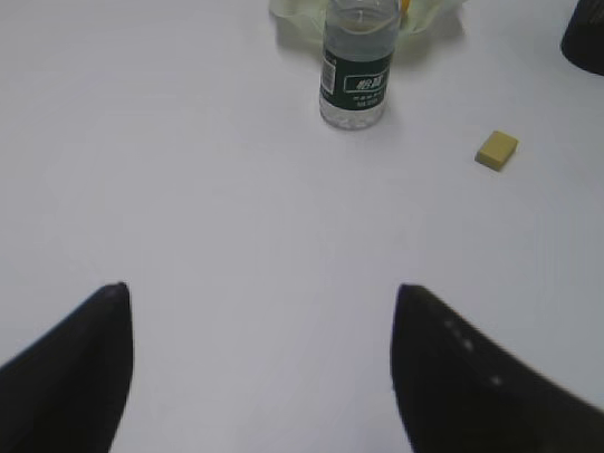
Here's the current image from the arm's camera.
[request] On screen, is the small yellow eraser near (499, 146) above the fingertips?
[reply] yes
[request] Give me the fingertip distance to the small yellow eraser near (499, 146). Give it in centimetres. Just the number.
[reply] 39.8
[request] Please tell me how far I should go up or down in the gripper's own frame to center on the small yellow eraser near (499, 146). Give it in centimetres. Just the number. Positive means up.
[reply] -6.8
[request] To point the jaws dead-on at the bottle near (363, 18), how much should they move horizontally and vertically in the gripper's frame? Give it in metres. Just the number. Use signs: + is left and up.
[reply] [-0.083, 0.035]
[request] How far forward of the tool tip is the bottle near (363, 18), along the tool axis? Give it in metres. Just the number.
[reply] 0.332
